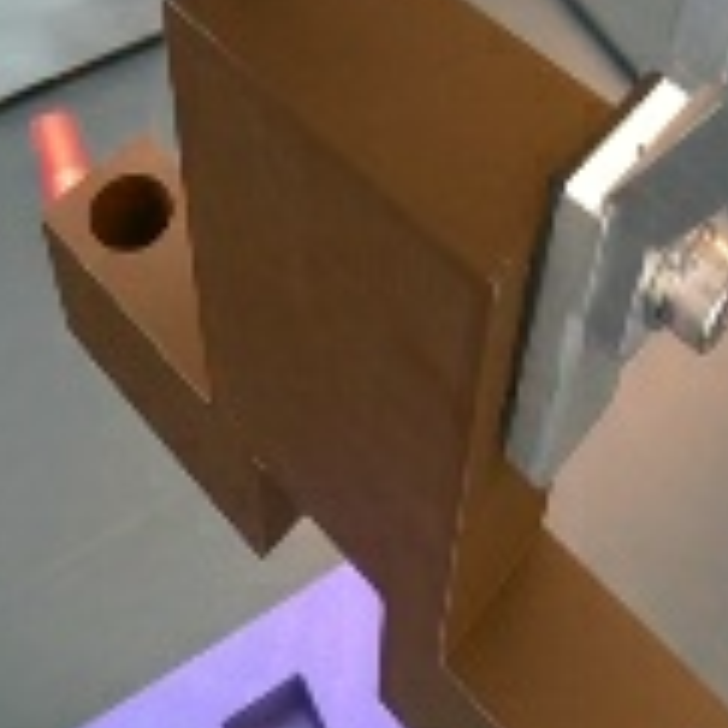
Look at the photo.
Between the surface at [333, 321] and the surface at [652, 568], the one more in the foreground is the surface at [333, 321].
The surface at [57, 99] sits 602 mm from the camera.
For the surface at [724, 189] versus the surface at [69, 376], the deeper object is the surface at [69, 376].
